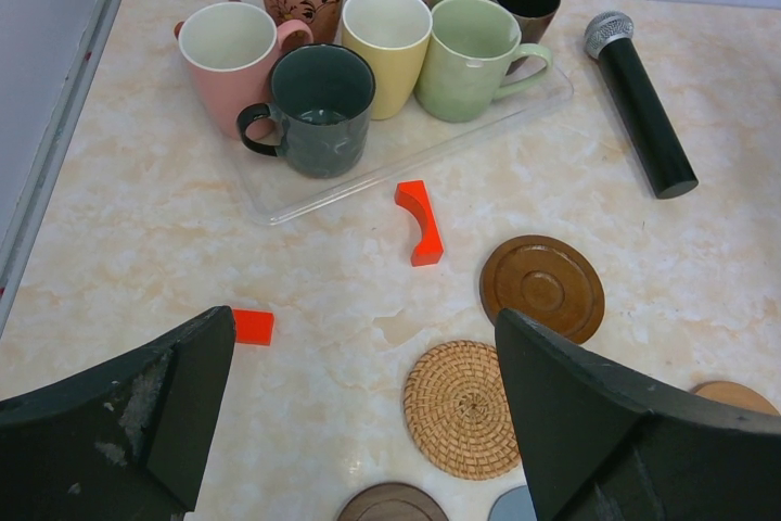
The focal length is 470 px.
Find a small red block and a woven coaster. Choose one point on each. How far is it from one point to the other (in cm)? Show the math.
Small red block: at (253, 327), depth ~ 38.1 cm
Woven coaster: at (463, 408), depth ~ 37.1 cm
Offset across the image ~ 18.0 cm
Depth offset = 38.1 - 37.1 = 1.0 cm
Straight-line distance = sqrt(offset across the image**2 + depth offset**2) = sqrt(18.0**2 + 1.0**2) = 18.0 cm
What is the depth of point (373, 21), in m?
0.43
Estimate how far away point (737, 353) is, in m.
0.41
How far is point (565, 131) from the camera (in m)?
0.50
